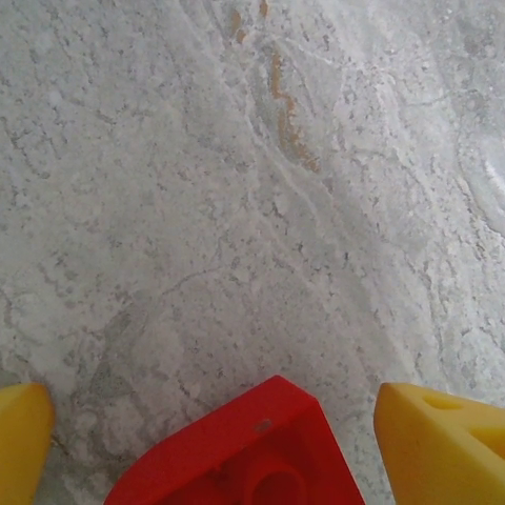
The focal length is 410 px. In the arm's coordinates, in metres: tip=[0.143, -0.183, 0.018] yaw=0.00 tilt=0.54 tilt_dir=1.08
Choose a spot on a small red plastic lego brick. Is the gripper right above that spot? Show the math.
Small red plastic lego brick: at (264, 449)
Going straight down, the gripper lands at: (208, 408)
Error right in the image ≈ 0.008 m
Error up in the image ≈ -0.005 m
Image right, in the arm's axes = (cos(yaw), sin(yaw)) = (cos(0.00), sin(0.00)) = (1.000, 0.000)
Image up, in the arm's axes = (-sin(yaw), cos(yaw)) = (0.000, 1.000)
Move = error right × image right + error up × image up = 0.008 × (1.000, 0.000) + (-0.005) × (0.000, 1.000) = (0.008, -0.005) m
Goal = tip + move = (0.143, -0.183) + (0.008, -0.005) = (0.151, -0.188) m
Distance to move = √(0.008² + (-0.005)²) = 0.009 m
Lined up (within 0.02 m)? 0.009 < 0.02, so yes
